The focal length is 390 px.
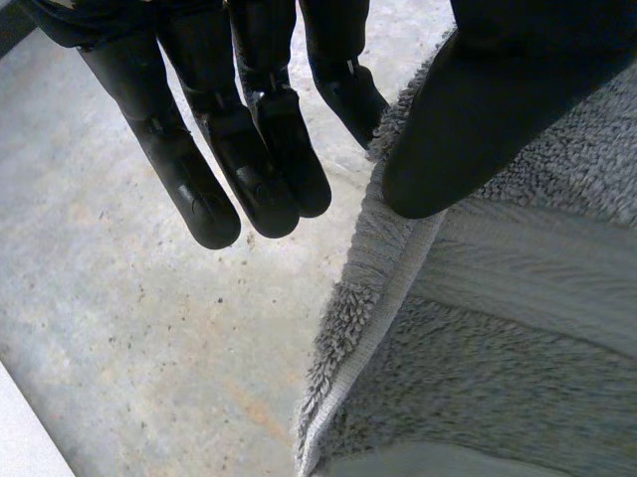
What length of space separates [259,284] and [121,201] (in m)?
0.348

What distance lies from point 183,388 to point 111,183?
44.0 centimetres

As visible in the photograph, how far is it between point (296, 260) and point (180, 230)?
0.222 meters

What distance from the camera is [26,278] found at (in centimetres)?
71.0

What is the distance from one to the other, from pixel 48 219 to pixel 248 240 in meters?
0.449

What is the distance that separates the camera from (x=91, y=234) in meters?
0.714

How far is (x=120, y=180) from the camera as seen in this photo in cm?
75.3

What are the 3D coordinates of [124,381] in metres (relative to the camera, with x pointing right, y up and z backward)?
(-0.286, -0.205, -0.570)

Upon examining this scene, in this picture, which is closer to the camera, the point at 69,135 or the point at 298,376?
the point at 298,376

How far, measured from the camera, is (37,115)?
3.024 feet

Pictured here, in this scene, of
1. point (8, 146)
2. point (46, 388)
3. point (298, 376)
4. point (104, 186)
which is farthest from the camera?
point (8, 146)

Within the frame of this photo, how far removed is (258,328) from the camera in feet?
1.808

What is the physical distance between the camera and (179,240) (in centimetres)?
65.2

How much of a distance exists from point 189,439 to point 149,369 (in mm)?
122

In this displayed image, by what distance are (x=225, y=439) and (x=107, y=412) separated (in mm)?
192

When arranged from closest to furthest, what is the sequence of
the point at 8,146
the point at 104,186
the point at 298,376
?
the point at 298,376 → the point at 104,186 → the point at 8,146

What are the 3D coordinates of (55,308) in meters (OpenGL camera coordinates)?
(-0.452, -0.114, -0.662)

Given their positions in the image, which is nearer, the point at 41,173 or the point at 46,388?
the point at 46,388

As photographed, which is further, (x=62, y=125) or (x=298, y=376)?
(x=62, y=125)

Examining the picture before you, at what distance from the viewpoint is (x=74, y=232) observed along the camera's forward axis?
0.728 meters

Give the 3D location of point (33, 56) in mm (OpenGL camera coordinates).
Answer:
(-770, 501, -1042)

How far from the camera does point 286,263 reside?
0.582m

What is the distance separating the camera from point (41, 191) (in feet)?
2.634
